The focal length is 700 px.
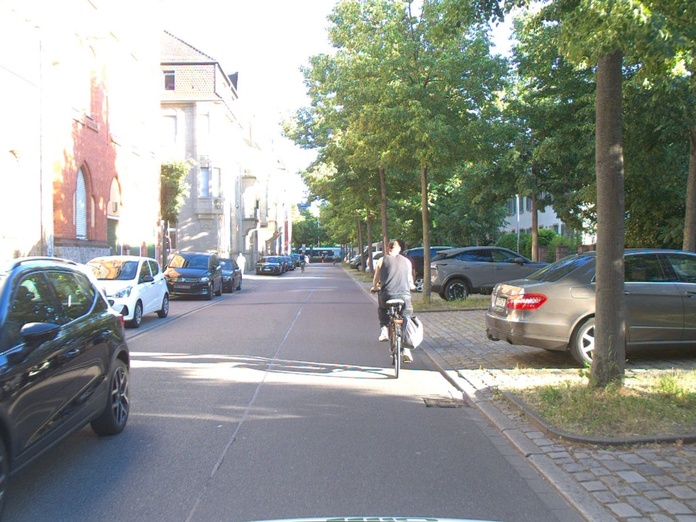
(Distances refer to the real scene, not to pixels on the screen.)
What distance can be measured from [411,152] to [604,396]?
14482mm

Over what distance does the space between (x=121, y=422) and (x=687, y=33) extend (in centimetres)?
543

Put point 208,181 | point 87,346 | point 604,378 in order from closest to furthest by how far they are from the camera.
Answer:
point 87,346, point 604,378, point 208,181

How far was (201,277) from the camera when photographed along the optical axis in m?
24.6

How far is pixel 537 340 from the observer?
361 inches

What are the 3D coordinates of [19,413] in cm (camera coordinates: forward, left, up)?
(412, 193, -85)

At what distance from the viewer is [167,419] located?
6.80 metres

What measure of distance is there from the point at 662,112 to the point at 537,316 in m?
7.67

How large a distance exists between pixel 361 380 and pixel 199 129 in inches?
1707

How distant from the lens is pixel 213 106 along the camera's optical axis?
49373 mm

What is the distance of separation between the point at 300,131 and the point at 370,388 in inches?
929

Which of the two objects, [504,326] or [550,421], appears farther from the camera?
[504,326]

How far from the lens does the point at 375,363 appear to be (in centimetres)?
991

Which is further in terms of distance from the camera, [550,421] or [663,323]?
[663,323]

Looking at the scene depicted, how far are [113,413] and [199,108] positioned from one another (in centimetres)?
4531

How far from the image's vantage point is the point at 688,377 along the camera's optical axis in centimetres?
738

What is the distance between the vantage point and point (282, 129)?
32565 millimetres

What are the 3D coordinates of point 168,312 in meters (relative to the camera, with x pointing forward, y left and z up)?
(17.81, 4.56, -1.23)

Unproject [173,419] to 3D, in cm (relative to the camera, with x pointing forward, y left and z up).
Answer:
(680, 169, -146)

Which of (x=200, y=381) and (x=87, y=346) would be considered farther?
(x=200, y=381)

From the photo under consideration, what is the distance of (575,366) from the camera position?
8.97 m

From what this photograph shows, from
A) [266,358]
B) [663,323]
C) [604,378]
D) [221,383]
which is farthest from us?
[266,358]

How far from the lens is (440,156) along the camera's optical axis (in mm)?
16721
